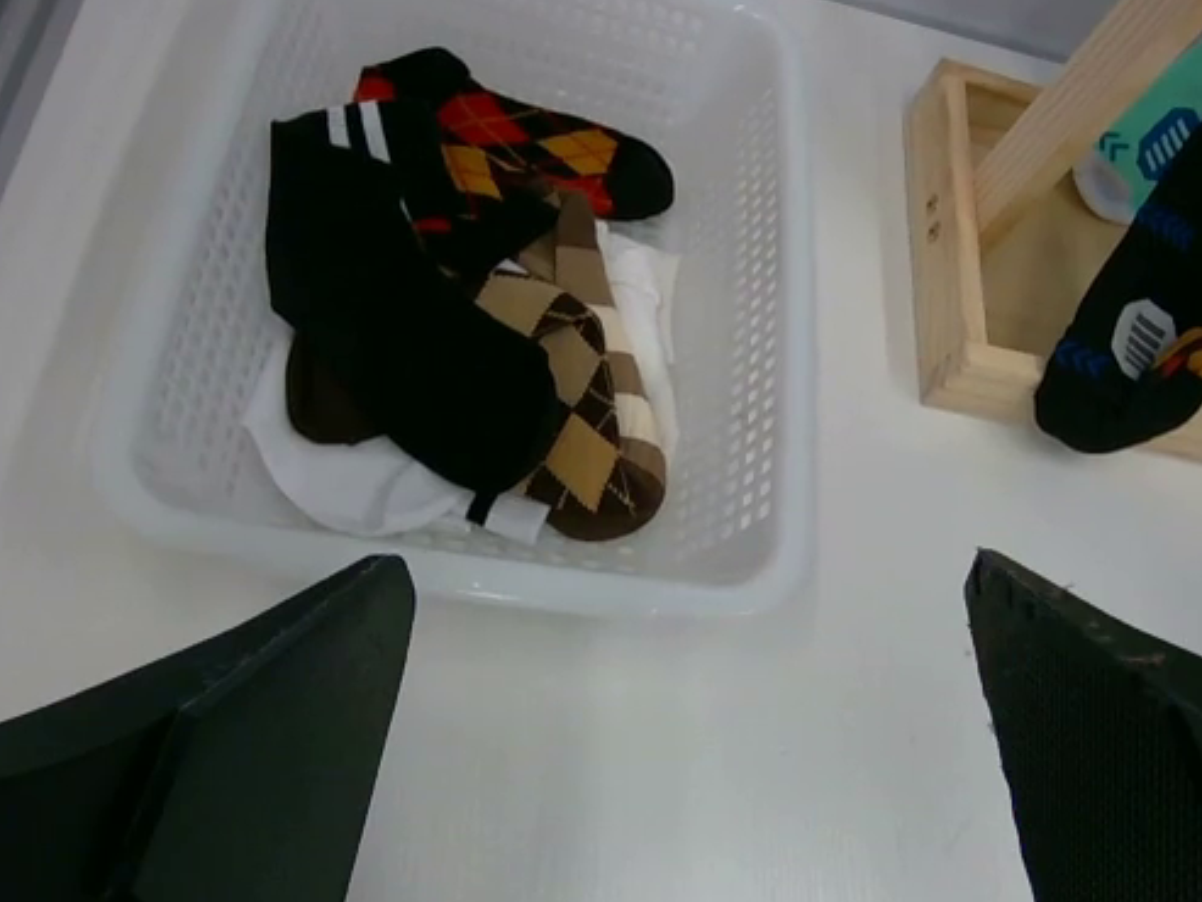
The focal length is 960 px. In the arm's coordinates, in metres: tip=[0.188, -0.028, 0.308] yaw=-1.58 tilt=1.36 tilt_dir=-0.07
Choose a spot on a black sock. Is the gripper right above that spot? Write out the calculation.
Black sock: pixel (447, 381)
Where the gripper would land: (486, 809)
Gap right in the image ≈ -0.040 m
Gap up in the image ≈ 0.180 m
Image right, in the arm's axes = (cos(yaw), sin(yaw)) = (cos(-1.58), sin(-1.58)) = (-0.009, -1.000)
Image up, in the arm's axes = (-sin(yaw), cos(yaw)) = (1.000, -0.009)
Move = gap right × image right + gap up × image up = -0.040 × (-0.009, -1.000) + 0.180 × (1.000, -0.009) = (0.180, 0.038) m
Target = tip + move = (0.188, -0.028) + (0.180, 0.038) = (0.368, 0.010) m
Length of the move = √(0.180² + 0.038²) = 0.184 m
Lined up (within 0.02 m)? 0.184 ≥ 0.02, so no
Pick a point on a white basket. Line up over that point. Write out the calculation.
White basket: pixel (620, 37)
Where the gripper would land: (486, 809)
Gap right in the image ≈ 0.026 m
Gap up in the image ≈ 0.389 m
Image right, in the arm's axes = (cos(yaw), sin(yaw)) = (cos(-1.58), sin(-1.58)) = (-0.009, -1.000)
Image up, in the arm's axes = (-sin(yaw), cos(yaw)) = (1.000, -0.009)
Move = gap right × image right + gap up × image up = 0.026 × (-0.009, -1.000) + 0.389 × (1.000, -0.009) = (0.389, -0.030) m
Target = tip + move = (0.188, -0.028) + (0.389, -0.030) = (0.577, -0.058) m
Length of the move = √(0.389² + (-0.030)²) = 0.390 m
Already lined up (within 0.02 m)? 0.390 ≥ 0.02, so no
